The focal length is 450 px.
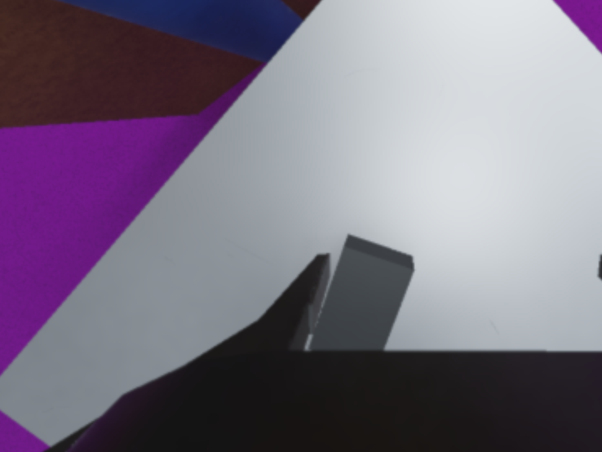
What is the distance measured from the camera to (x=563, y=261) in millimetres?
259

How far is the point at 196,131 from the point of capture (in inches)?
44.02

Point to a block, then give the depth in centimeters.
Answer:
[362, 297], 26.5 centimeters

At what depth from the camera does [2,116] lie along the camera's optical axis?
57.4 centimetres

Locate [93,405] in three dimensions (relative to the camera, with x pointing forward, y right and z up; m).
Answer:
(0.352, -0.136, -0.121)

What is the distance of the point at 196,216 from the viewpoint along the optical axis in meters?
0.299

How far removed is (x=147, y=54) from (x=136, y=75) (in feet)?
0.176

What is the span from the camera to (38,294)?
1.320 m

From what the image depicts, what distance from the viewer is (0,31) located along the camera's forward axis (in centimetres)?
43.3

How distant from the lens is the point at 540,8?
22.5cm

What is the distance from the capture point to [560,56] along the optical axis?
9.00 inches

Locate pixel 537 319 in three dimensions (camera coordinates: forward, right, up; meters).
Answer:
(0.272, 0.153, -0.060)
